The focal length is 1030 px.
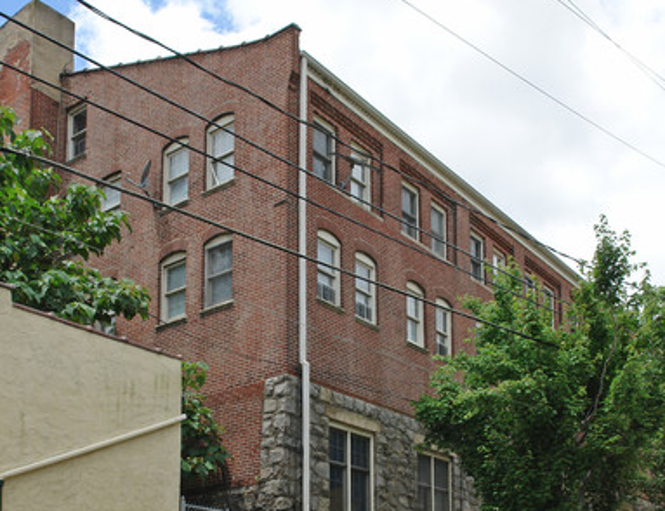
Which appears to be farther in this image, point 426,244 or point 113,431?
point 426,244

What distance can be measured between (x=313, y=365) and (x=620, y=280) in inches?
223

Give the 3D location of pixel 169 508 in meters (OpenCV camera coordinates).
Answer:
(-2.30, 3.56, 14.44)

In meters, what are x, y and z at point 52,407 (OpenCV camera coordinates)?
(-3.50, 1.90, 12.93)

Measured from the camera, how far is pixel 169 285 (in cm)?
2144

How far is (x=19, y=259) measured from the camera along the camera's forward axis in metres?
18.6

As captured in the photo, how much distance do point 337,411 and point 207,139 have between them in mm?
6240

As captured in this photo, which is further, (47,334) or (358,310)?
(358,310)

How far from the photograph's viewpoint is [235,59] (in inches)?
828

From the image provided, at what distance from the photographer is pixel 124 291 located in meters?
18.3

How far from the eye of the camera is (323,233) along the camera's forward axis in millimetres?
20165

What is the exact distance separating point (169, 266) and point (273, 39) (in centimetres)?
508

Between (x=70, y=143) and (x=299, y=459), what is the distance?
35.7 feet

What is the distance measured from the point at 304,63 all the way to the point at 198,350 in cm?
589

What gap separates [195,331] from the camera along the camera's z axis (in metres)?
20.2

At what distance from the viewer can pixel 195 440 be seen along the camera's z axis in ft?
59.8

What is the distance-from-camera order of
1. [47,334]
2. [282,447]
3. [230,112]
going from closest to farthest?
[47,334] → [282,447] → [230,112]

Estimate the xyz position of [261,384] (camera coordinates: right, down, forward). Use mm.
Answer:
(-1276, 2319, 18443)

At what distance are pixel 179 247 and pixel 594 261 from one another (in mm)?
8302

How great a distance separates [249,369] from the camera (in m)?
18.8

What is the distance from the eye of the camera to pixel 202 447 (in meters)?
18.1

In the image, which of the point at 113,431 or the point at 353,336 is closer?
the point at 113,431

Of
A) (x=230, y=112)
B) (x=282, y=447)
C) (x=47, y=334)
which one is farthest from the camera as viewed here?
(x=230, y=112)
